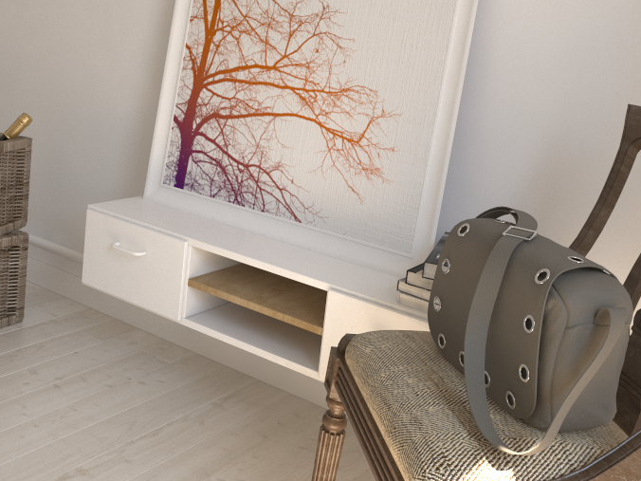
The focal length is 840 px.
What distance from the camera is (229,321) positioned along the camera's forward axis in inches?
79.1

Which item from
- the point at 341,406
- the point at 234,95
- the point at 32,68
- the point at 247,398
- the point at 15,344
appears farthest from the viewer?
the point at 32,68

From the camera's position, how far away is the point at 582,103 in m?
1.71

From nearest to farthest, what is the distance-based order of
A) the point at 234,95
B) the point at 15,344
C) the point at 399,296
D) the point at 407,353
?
1. the point at 407,353
2. the point at 399,296
3. the point at 234,95
4. the point at 15,344

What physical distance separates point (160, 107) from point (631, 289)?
132cm

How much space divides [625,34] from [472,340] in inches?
32.4

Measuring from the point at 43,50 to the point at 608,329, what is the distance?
212 cm

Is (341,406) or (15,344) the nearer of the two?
(341,406)

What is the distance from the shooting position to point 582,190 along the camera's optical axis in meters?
1.74

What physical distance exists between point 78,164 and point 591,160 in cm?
160

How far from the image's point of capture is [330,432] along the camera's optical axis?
4.92 ft

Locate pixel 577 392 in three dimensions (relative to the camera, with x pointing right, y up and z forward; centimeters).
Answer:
(31, -18, 106)

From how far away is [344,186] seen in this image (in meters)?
1.91

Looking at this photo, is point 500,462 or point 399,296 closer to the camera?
point 500,462

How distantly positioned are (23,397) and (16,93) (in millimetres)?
1126

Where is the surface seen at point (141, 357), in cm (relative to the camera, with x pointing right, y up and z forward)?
(-49, -32, 236)

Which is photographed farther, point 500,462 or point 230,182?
point 230,182

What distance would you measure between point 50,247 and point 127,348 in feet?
1.76

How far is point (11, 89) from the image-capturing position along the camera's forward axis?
275 cm

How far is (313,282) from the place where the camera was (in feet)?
5.79

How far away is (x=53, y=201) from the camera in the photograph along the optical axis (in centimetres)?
271

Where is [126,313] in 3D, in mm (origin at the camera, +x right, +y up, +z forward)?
(-585, -217, 2570)

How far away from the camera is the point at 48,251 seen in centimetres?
275
